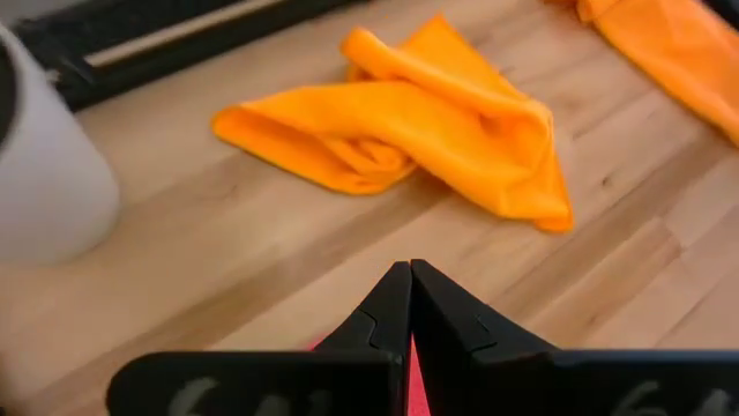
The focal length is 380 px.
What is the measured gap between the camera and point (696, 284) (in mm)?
371

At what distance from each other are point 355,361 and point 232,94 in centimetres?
35.0

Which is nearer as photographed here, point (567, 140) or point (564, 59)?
point (567, 140)

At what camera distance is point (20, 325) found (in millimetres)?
262

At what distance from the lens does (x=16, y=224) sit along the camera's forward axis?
0.193 m

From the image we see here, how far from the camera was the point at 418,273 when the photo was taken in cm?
9.6

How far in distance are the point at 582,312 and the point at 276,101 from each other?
33.2 centimetres

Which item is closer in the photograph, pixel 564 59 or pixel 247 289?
pixel 247 289

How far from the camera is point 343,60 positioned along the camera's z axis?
36.9 cm

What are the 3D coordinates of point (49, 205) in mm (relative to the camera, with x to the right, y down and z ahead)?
(-181, -4, 206)

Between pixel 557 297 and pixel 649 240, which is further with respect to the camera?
pixel 649 240

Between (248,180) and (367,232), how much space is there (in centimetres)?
11.1

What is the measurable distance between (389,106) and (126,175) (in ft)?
0.730

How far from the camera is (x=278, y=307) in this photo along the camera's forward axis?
0.296 m

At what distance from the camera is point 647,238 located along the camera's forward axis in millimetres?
376

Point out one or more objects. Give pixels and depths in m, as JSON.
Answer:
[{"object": "white pot", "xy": [47, 173], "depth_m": 0.196}]

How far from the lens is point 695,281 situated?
37.2 cm

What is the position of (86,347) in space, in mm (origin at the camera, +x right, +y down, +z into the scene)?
(-206, 97, 265)
